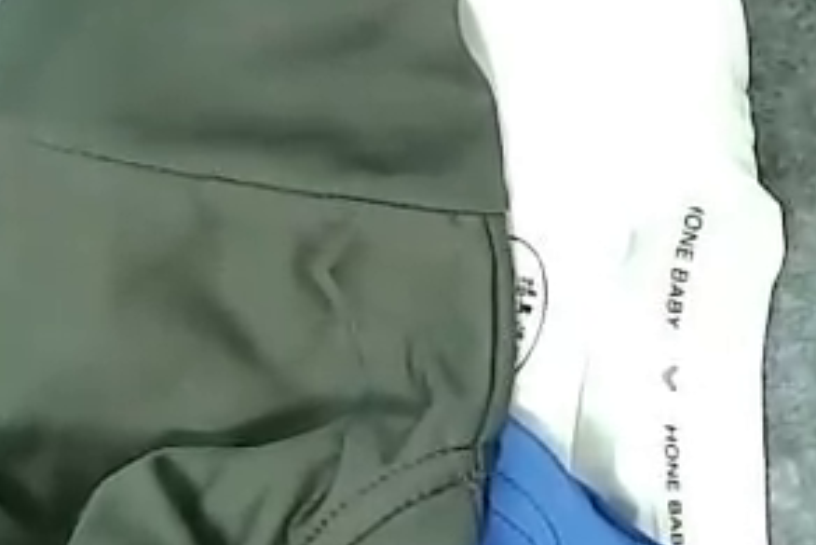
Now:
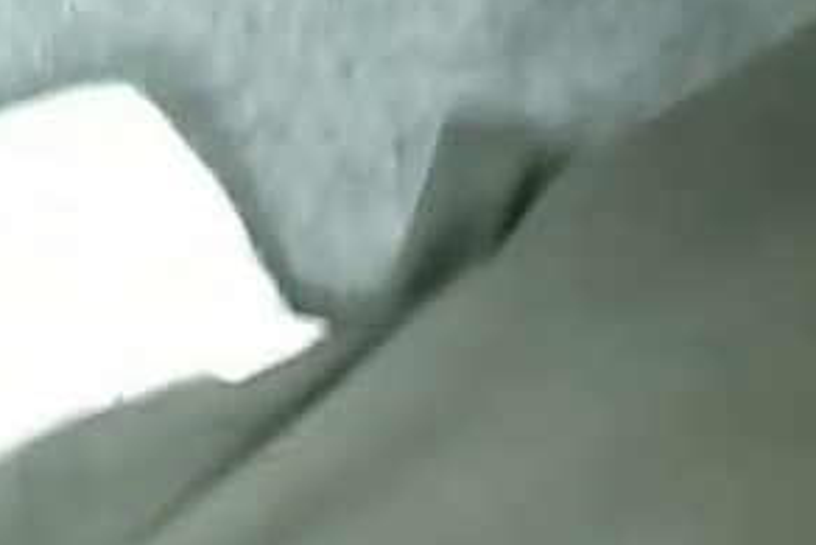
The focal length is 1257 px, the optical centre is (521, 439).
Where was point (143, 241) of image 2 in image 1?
[666, 60]
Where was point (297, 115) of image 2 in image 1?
out of view
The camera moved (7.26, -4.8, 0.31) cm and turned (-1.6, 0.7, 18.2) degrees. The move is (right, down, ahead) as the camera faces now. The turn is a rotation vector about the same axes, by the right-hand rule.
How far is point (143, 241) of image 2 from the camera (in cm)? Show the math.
Match in image 1: (666, 60)
Lens distortion: small
Corrected for the turn = (666, 60) rotated by (1.6, -0.7, -18.2) degrees = (520, -2)
Parallax in x = 520 − 143 = 377 px
Pixels from centre = 520 − 521 = -1 px
Depth = (focal length × move right − pixels from centre × move ahead) / parallax = (1257 × 7.26 − (-1) × 0.31) / 377 = (9125.82 − (-0.31)) / 377 = 9126.13 / 377 = 24.2 cm
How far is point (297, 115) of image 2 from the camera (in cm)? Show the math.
Match in image 1: out of view, so can't triangulate
Depth by eye ≈ 25.0 cm
